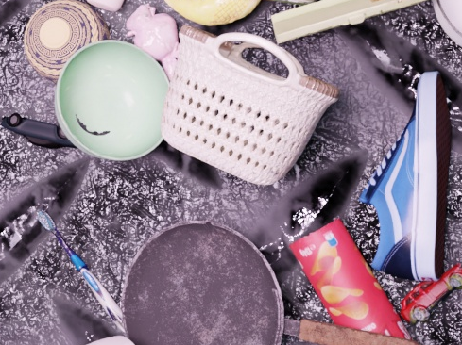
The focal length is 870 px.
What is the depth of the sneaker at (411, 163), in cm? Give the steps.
Opposite edges: (426, 71), (413, 280)
True size across the view ≈ 24.2 cm
Size in the image = sqrt((426 - 413)^2 + (280 - 71)^2) = 209 px
Depth = focal length * true size / size in the image = 870 * 24.2 / 209 = 100.7 cm
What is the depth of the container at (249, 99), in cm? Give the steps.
Opposite edges: (179, 30), (334, 102)
True size across the view ≈ 19.2 cm
Size in the image = sqrt((334 - 179)^2 + (102 - 30)^2) = 171 px
Depth = focal length * true size / size in the image = 870 * 19.2 / 171 = 97.7 cm
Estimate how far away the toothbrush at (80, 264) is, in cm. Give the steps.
Opposite edges: (37, 210), (125, 326)
True size across the view ≈ 18.1 cm
Size in the image = sqrt((125 - 37)^2 + (326 - 210)^2) = 146 px
Depth = focal length * true size / size in the image = 870 * 18.1 / 146 = 107.9 cm
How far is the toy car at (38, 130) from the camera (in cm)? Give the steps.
Opposite edges: (1, 124), (75, 146)
True size across the view ≈ 9.8 cm
Size in the image = sqrt((75 - 1)^2 + (146 - 124)^2) = 77 px
Depth = focal length * true size / size in the image = 870 * 9.8 / 77 = 110.7 cm
